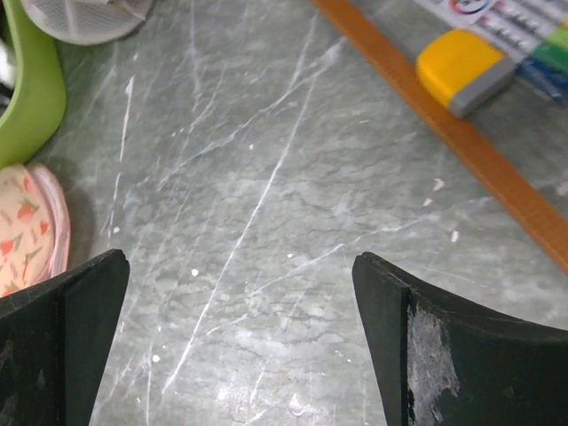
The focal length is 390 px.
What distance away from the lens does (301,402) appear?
0.316 meters

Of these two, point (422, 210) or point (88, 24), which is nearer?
point (422, 210)

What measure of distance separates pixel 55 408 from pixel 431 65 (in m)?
0.285

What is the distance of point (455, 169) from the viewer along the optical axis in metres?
0.298

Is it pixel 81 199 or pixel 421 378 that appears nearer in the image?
pixel 421 378

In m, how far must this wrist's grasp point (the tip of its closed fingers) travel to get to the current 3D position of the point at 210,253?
0.221

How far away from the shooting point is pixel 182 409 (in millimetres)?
352

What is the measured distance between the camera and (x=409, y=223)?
0.305m

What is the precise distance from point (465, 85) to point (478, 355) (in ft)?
0.786

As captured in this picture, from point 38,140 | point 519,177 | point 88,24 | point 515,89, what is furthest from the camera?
point 38,140

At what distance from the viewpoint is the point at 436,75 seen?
27.1 centimetres

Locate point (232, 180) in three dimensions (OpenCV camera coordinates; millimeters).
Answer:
(-50, -31, 364)

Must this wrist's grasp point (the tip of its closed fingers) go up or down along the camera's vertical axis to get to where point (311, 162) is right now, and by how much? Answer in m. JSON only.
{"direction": "up", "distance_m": 0.062}

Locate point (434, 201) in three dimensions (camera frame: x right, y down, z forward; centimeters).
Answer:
(11.3, -0.9, 30.1)

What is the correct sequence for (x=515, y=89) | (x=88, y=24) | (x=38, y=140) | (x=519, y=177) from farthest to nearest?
1. (x=38, y=140)
2. (x=88, y=24)
3. (x=515, y=89)
4. (x=519, y=177)

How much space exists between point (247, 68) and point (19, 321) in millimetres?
337

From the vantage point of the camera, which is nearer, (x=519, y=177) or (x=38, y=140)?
(x=519, y=177)

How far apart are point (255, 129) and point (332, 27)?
0.114 metres

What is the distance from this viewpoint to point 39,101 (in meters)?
0.408

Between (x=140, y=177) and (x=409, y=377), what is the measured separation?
0.367m

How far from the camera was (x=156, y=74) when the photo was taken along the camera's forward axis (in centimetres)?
41.4

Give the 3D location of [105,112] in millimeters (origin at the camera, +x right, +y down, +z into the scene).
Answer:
(-210, -118, 435)

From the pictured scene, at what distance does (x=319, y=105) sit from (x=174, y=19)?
0.207m

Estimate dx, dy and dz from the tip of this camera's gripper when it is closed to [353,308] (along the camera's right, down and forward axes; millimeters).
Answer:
(72, 58, 163)

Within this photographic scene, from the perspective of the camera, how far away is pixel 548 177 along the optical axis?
0.275m

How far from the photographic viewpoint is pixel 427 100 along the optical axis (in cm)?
28.8

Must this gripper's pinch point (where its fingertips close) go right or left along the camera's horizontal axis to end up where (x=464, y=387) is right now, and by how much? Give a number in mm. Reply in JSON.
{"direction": "right", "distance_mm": 50}
